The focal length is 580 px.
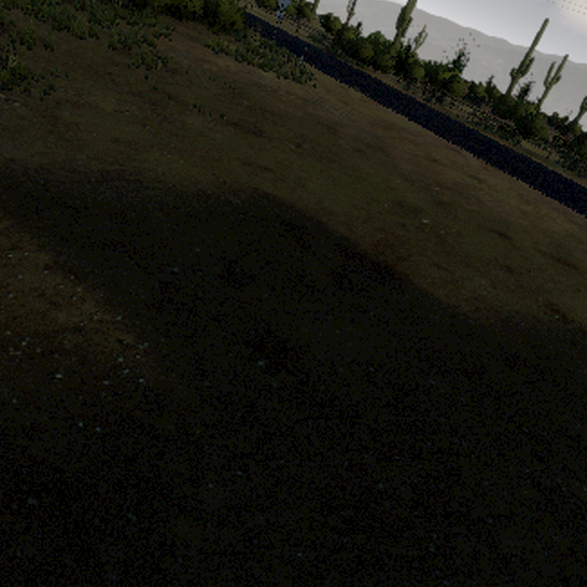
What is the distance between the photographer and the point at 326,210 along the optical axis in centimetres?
1185

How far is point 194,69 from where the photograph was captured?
20016 millimetres

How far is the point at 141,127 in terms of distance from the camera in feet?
41.2

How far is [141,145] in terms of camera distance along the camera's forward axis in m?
11.5

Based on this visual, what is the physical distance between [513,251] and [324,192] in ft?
15.9

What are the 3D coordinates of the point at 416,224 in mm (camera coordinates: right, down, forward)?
(2724, -1440, 13204)

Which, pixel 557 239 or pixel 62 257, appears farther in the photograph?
pixel 557 239

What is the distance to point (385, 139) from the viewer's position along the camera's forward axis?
21.0 meters

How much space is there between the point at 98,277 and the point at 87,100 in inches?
309

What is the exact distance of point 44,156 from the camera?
9178mm

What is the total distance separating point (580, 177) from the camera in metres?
31.8

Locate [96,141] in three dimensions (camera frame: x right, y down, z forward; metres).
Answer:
(-3.52, -2.62, 10.74)

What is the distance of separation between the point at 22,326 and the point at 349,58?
4202cm

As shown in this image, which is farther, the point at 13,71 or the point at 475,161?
the point at 475,161

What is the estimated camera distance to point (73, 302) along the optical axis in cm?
585

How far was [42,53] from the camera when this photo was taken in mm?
15152

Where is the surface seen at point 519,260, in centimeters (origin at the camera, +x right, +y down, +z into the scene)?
(515, -66, 1347)

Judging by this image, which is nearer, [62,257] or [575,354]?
[62,257]

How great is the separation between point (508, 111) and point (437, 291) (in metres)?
46.3

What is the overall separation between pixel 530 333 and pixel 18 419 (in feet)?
26.8

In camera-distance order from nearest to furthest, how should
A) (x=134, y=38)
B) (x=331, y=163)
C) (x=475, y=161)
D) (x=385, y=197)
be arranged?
1. (x=385, y=197)
2. (x=331, y=163)
3. (x=134, y=38)
4. (x=475, y=161)

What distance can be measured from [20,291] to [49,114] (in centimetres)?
658

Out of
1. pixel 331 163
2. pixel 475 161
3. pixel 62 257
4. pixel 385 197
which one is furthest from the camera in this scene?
pixel 475 161
